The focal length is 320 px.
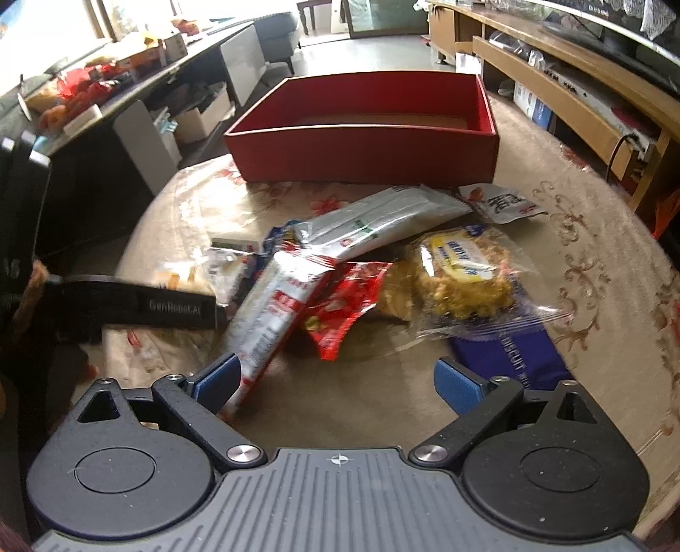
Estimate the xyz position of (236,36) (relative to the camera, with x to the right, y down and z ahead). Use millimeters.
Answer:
(-396, -963, 887)

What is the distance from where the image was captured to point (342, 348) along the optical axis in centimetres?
21.5

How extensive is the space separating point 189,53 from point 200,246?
0.819 metres

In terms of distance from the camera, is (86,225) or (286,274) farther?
(86,225)

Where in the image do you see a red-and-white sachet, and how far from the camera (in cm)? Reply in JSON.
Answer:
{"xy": [272, 314], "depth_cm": 20.2}

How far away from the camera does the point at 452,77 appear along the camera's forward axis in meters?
0.320

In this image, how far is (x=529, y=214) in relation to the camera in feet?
0.761

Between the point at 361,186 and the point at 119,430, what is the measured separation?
0.969ft

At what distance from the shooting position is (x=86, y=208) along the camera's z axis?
530 mm

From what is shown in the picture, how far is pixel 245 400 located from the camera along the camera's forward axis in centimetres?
20.3

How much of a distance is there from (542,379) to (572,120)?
0.459 m

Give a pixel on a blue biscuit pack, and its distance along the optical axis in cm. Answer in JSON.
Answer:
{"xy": [510, 357], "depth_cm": 17.9}

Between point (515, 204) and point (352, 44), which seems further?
point (352, 44)

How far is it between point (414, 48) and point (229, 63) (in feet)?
4.436

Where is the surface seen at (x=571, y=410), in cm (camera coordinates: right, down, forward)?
(6.7, 3.6, 6.8)

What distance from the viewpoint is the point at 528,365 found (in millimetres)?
173

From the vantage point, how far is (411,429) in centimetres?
17.6

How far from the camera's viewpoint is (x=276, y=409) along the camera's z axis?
19.7 cm

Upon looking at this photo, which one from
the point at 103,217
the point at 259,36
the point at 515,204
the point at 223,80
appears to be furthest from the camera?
the point at 259,36
